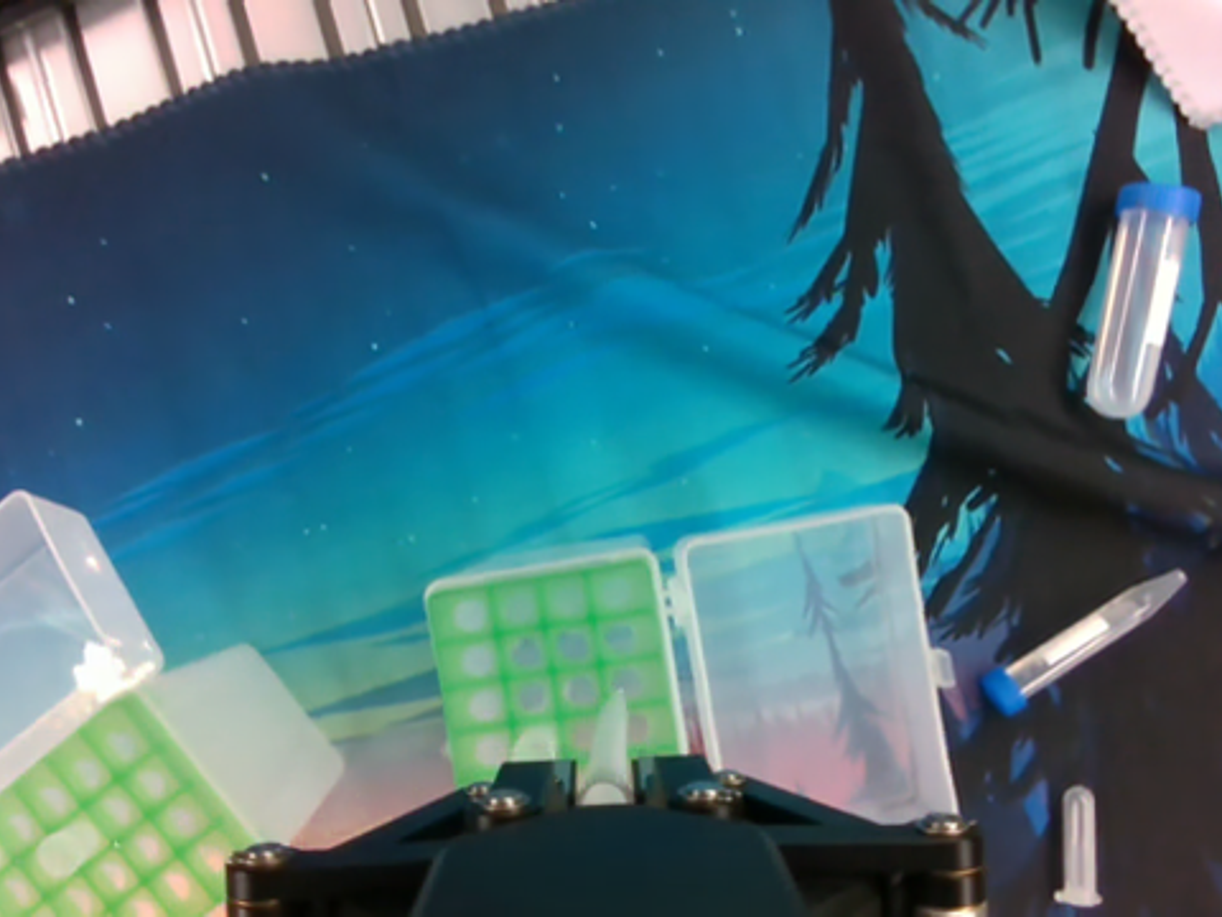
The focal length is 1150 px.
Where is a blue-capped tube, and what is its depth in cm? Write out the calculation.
Location: (1134, 296)
Opposite edges: (1116, 419), (1163, 184)
Apparent size = sqrt((1163 - 1116)^2 + (419 - 184)^2) = 240 px
True size: about 10.6 cm
Depth = focal length * true size / apparent size = 1150 * 10.6 / 240 = 50.8 cm
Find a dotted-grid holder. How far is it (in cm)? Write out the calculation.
Location: (546, 668)
Opposite edges: (438, 679), (667, 644)
Apparent size = sqrt((667 - 438)^2 + (679 - 644)^2) = 232 px
True size: about 8.6 cm
Depth = focal length * true size / apparent size = 1150 * 8.6 / 232 = 42.6 cm
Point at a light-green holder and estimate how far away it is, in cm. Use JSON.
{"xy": [59, 818], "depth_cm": 42.7}
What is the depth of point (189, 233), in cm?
55.5
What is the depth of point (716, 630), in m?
0.55
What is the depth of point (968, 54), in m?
0.54
